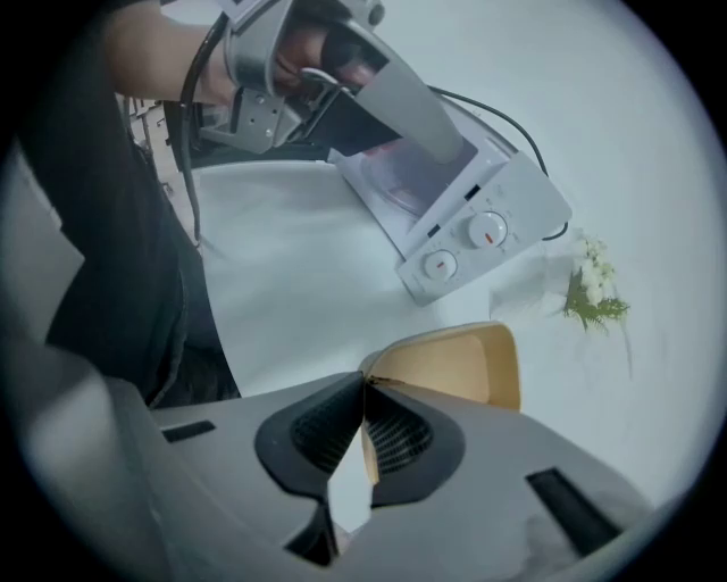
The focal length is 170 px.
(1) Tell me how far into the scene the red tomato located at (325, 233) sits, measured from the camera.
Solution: This image doesn't seem to have a red tomato in it.
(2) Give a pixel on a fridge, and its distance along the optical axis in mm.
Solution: I don't see the fridge anywhere in the frame.
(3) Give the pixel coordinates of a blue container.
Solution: I don't see a blue container.
(4) In this image, which is closer: the container located at (454, 366) or the point at (227, 247)?
Solution: I'd say the container located at (454, 366).
